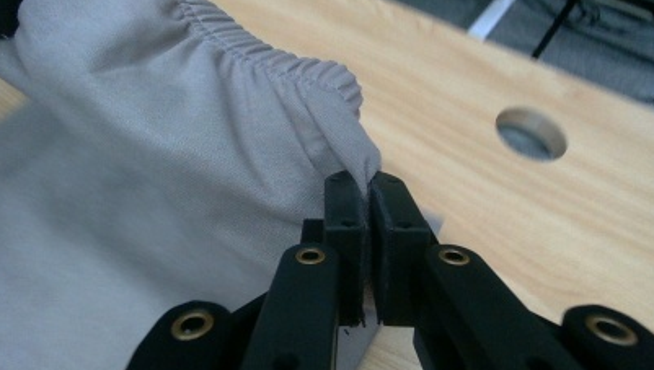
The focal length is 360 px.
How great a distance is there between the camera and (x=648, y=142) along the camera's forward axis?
0.251 metres

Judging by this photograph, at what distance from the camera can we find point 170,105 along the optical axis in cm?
10.7

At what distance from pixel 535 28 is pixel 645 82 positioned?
435 millimetres

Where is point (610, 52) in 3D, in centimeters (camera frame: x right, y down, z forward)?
(111.3, -51.8, 138.5)

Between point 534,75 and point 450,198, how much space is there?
152 mm

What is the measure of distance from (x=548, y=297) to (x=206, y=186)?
17.9 centimetres

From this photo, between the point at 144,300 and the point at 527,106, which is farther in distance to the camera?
the point at 527,106

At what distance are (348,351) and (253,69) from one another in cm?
12.6

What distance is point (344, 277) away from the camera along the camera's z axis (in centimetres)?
7.8

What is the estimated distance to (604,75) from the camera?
1.303 meters

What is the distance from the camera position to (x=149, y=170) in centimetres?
10.7

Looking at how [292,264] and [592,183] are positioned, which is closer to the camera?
[292,264]

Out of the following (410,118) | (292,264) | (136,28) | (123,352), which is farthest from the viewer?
(410,118)

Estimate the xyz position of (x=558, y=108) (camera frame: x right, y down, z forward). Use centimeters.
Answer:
(17.3, -5.7, 26.4)

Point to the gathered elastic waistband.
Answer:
(291, 59)

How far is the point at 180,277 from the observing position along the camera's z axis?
17.0 centimetres

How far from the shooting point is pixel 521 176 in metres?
0.224

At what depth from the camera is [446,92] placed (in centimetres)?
26.3
